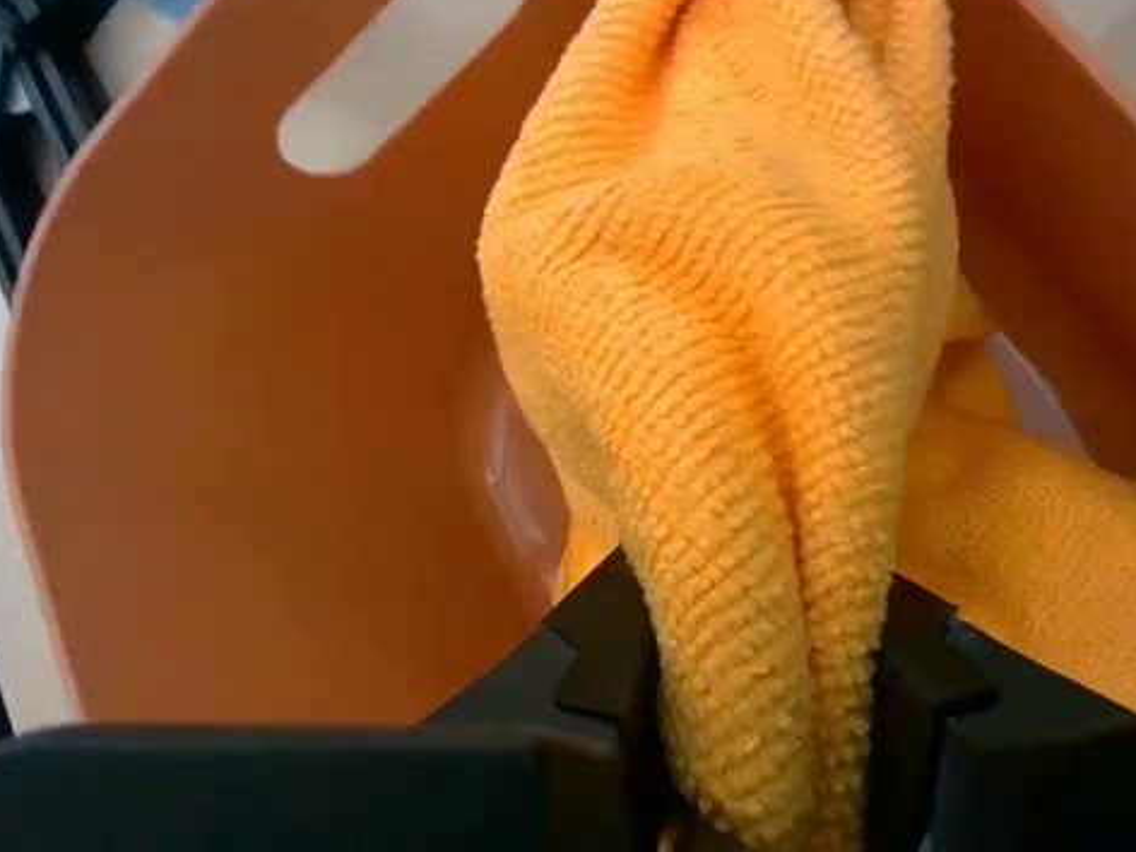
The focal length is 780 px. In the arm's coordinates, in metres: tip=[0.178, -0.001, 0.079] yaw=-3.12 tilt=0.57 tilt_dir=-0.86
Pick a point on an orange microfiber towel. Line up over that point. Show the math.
Orange microfiber towel: at (737, 398)
Going straight down, the gripper lands at: (836, 526)
Offset right in the image: about 0.012 m, ignoring height (the point only appears left of the landing spot because of the viewpoint)
Offset up in the image: about 0.020 m
Image right, in the arm's axes = (cos(yaw), sin(yaw)) = (cos(-3.12), sin(-3.12)) = (-1.000, -0.022)
Image up, in the arm's axes = (-sin(yaw), cos(yaw)) = (0.022, -1.000)
Move = offset right * image right + offset up * image up = 0.012 * (-1.000, -0.022) + 0.020 * (0.022, -1.000) = (-0.012, -0.020) m
Target = tip + move = (0.178, -0.001) + (-0.012, -0.020) = (0.166, -0.021) m
Length of the move = sqrt((-0.012)^2 + (-0.020)^2) = 0.023 m
Lined up before the move (within 0.02 m)? 0.023 >= 0.02, so no
